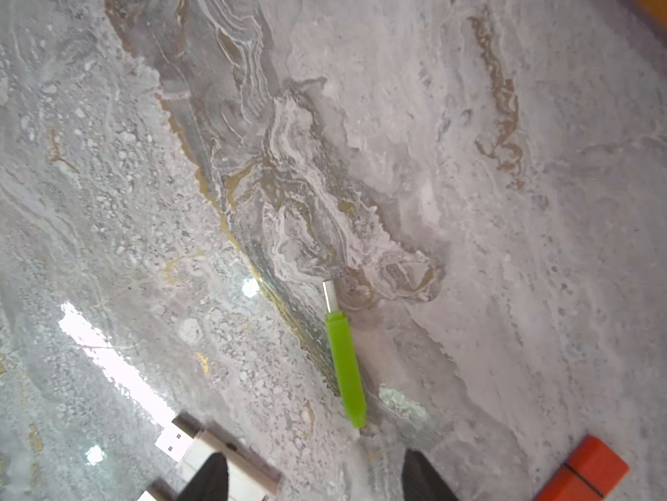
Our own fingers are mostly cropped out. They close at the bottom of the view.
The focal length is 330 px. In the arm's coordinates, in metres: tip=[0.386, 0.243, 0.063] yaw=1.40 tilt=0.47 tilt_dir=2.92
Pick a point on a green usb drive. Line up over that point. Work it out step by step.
Green usb drive: pixel (342, 363)
Going straight down, the gripper lands at: (311, 410)
Gap right in the image ~ 0.011 m
Gap up in the image ~ 0.023 m
Image right, in the arm's axes = (cos(yaw), sin(yaw)) = (cos(1.40), sin(1.40)) = (0.170, 0.985)
Image up, in the arm's axes = (-sin(yaw), cos(yaw)) = (-0.985, 0.170)
Move = gap right * image right + gap up * image up = 0.011 * (0.170, 0.985) + 0.023 * (-0.985, 0.170) = (-0.021, 0.015) m
Goal = tip + move = (0.386, 0.243) + (-0.021, 0.015) = (0.365, 0.258) m
Distance to move = sqrt((-0.021)**2 + 0.015**2) = 0.026 m
Already lined up (within 0.02 m)? 0.026 >= 0.02, so no
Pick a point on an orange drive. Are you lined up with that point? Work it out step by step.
Orange drive: pixel (567, 499)
Going straight down, the gripper lands at: (311, 410)
Gap right in the image ~ 0.108 m
Gap up in the image ~ -0.032 m
Image right, in the arm's axes = (cos(yaw), sin(yaw)) = (cos(1.40), sin(1.40)) = (0.170, 0.985)
Image up, in the arm's axes = (-sin(yaw), cos(yaw)) = (-0.985, 0.170)
Move = gap right * image right + gap up * image up = 0.108 * (0.170, 0.985) + (-0.032) * (-0.985, 0.170) = (0.050, 0.101) m
Goal = tip + move = (0.386, 0.243) + (0.050, 0.101) = (0.436, 0.344) m
Distance to move = sqrt(0.050**2 + 0.101**2) = 0.113 m
Lined up (within 0.02 m)? 0.113 >= 0.02, so no
